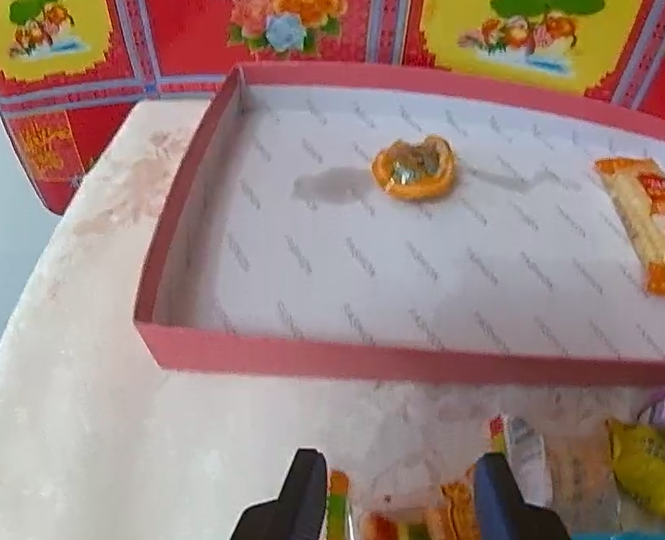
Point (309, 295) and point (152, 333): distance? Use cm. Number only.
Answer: 6.8
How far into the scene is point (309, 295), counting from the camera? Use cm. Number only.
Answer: 20.1
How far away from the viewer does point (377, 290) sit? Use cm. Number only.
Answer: 20.3
